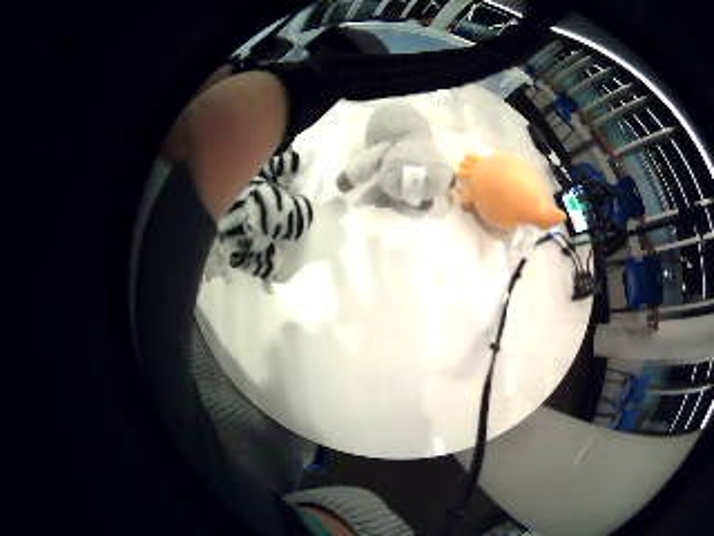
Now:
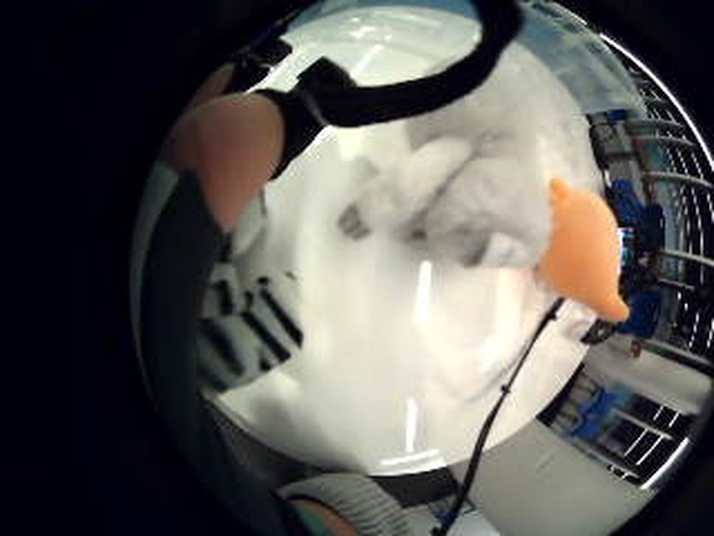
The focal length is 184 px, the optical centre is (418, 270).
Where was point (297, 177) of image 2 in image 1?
[308, 177]
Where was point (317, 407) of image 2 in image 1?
[309, 346]
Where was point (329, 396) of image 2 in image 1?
[320, 329]
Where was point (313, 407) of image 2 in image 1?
[305, 347]
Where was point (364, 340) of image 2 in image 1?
[349, 269]
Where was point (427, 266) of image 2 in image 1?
[388, 218]
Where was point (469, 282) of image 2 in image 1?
[422, 229]
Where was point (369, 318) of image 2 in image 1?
[352, 252]
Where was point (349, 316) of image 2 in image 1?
[338, 251]
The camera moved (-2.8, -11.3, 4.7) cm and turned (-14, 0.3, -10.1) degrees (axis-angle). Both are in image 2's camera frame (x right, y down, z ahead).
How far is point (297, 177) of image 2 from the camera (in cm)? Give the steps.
In image 1: (308, 177)
Lens distortion: too large to triangulate
Estimated depth ≈ 9.8 cm
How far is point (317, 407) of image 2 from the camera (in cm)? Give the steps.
In image 1: (309, 346)
Lens distortion: too large to triangulate
Estimated depth ≈ 12.4 cm
